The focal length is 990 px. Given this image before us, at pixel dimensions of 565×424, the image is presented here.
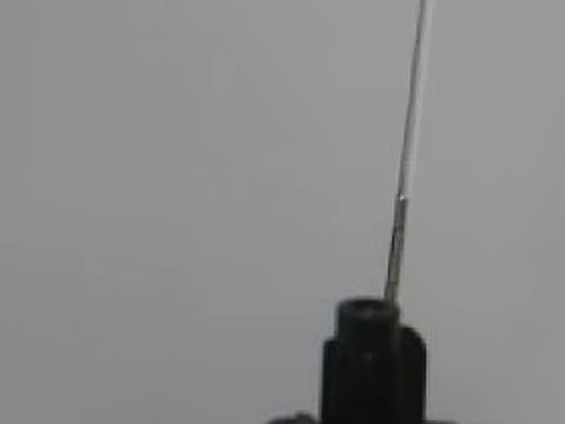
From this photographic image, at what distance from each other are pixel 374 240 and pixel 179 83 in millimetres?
99

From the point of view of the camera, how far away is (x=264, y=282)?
312mm

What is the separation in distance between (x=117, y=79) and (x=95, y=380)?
0.280 feet

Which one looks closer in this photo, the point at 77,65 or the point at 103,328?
the point at 77,65

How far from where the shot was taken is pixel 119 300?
0.918 ft

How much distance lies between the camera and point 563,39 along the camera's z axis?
37.4 cm

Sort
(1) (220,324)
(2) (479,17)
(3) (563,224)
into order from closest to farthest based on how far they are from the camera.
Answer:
1. (1) (220,324)
2. (2) (479,17)
3. (3) (563,224)

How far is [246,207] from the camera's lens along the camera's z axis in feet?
0.981

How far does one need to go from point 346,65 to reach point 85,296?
0.107 metres

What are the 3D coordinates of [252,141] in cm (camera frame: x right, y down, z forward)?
(-0.9, -2.1, 29.4)

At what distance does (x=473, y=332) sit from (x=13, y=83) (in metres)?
0.216

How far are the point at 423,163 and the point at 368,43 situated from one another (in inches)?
2.06

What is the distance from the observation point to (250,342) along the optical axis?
0.315 metres

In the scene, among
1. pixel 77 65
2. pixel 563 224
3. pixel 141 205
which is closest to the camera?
pixel 77 65

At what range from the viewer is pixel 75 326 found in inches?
10.76

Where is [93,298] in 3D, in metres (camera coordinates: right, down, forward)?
(-0.052, 0.024, 0.275)

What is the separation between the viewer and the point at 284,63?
29.4cm

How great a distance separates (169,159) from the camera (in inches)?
10.95

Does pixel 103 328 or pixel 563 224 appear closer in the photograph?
pixel 103 328

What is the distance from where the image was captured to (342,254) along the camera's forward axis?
0.330 m

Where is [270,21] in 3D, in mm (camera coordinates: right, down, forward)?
(-3, -55, 287)

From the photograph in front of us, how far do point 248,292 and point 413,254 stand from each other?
2.88 inches

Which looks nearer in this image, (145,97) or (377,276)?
(145,97)
